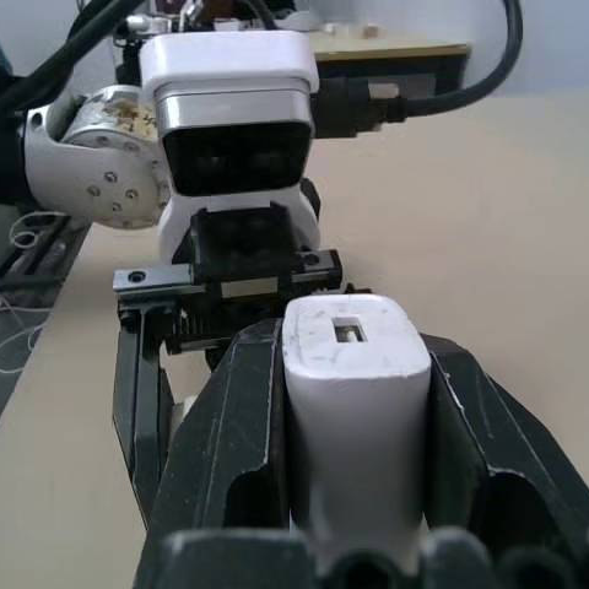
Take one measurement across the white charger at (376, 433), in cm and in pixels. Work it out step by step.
Physical size ≈ 1.9 cm
Endpoints: (297, 434), (423, 433)
Size in pixels = √((423 − 297)² + (434 − 433)²) = 126 px
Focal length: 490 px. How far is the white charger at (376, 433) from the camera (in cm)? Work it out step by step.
Distance from the camera = focal length × physical size / size in pixels = 490 × 1.9 / 126 = 7.4 cm
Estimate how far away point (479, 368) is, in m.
0.073
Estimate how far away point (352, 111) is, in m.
0.155
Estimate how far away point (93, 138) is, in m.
0.218
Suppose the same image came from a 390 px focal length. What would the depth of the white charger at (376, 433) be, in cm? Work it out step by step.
Distance from the camera = focal length × physical size / size in pixels = 390 × 1.9 / 126 = 5.9 cm
